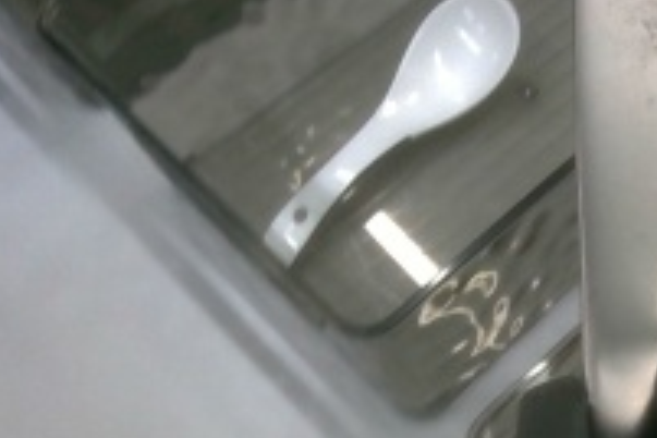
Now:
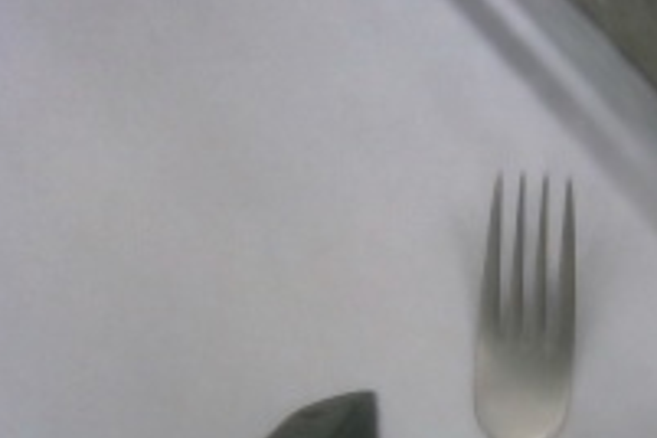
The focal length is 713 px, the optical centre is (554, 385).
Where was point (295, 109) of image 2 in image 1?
[92, 418]
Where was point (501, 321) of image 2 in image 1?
out of view
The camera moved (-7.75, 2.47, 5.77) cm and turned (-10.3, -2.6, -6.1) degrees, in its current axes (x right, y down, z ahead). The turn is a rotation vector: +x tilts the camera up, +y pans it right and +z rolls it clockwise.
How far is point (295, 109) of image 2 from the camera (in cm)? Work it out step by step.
In image 1: (92, 418)
Lens distortion: small
Without the rotation = (92, 418) rotated by (10.3, 2.6, 6.1) degrees = (137, 243)
Parallax in x = 137 - 295 = -158 px
Pixels from centre = 137 - 554 = -417 px
Depth = (focal length * move right - pixels from centre * move ahead) / parallax = (713 * (-7.75) - (-417) * 5.77) / (-158) = (-5525.75 - (-2406.09)) / (-158) = -3119.66 / (-158) = 19.7 cm
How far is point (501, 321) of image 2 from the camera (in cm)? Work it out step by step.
In image 1: out of view, so can't triangulate
Estimated depth ≈ 17.9 cm
